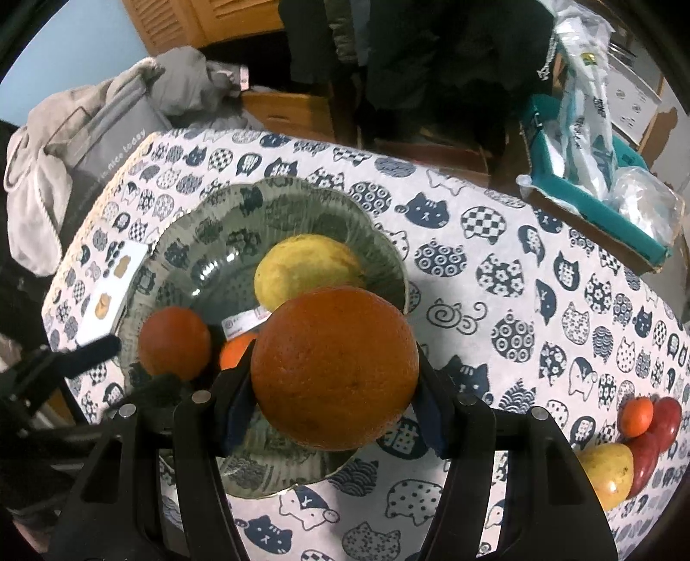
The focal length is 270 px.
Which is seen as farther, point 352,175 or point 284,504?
point 352,175

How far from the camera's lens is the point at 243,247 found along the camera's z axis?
25.3 centimetres

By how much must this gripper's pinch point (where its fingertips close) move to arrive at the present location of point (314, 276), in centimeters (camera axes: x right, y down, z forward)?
(-1.3, -3.8, 3.0)

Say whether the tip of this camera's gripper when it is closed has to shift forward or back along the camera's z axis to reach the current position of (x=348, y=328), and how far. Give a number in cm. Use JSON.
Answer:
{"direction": "back", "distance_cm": 4.7}

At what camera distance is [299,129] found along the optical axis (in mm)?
698

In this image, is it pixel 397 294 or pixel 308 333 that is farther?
pixel 397 294

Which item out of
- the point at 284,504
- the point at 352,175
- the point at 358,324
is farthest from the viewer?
the point at 352,175

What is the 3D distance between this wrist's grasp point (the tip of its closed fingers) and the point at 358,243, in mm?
88

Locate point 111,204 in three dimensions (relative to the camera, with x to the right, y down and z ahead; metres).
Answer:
(-0.363, -0.122, 0.310)

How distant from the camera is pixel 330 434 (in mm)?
77

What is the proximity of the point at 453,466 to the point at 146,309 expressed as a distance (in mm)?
265

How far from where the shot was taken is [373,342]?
0.269 ft

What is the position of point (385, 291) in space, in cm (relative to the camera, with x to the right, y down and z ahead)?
(3.2, 0.8, 16.5)

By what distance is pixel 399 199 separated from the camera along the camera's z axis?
229 millimetres

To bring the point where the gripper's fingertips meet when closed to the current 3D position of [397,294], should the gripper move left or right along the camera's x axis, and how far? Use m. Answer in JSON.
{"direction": "right", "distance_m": 0.037}

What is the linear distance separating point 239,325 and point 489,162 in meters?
0.606

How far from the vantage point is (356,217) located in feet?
0.619

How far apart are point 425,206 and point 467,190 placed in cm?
4.4

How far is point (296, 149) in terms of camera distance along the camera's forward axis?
26.6 cm

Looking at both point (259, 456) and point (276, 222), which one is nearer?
point (259, 456)

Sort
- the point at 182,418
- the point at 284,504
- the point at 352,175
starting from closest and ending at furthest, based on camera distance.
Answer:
the point at 182,418
the point at 284,504
the point at 352,175

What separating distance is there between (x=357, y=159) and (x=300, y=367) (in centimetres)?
22.7

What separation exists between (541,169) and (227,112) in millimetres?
806

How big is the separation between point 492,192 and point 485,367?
0.521 feet

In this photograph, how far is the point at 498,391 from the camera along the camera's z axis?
146mm

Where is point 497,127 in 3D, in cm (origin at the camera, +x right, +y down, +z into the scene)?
(36.6, -33.6, 43.8)

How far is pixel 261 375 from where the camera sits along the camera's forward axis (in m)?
0.083
